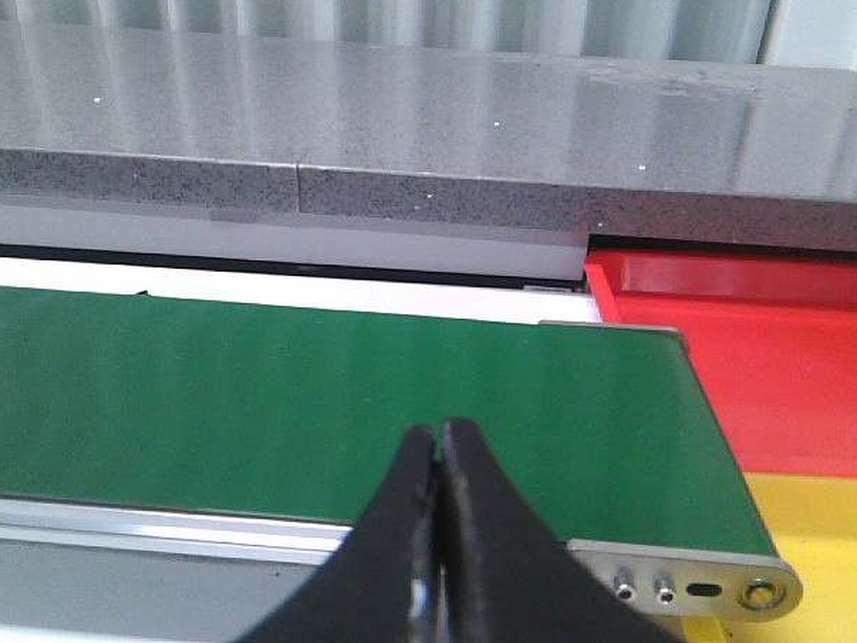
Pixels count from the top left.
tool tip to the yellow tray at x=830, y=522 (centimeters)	30
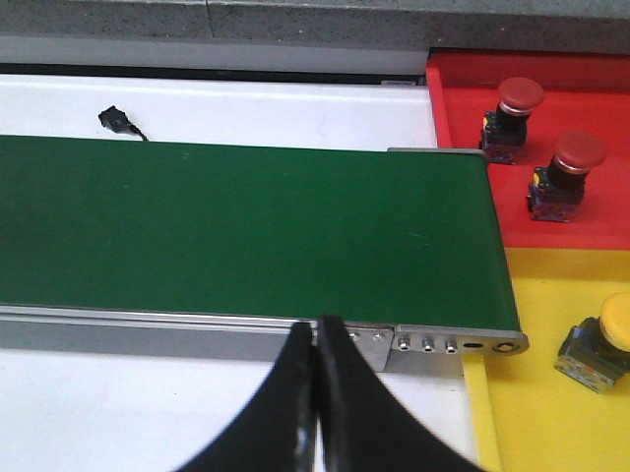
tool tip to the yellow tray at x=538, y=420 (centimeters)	27
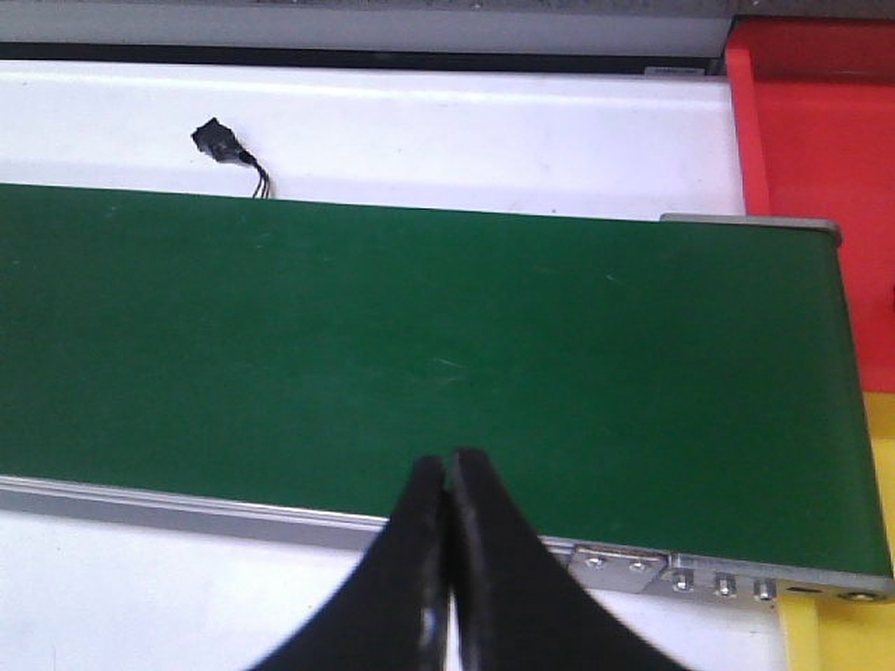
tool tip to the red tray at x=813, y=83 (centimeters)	43
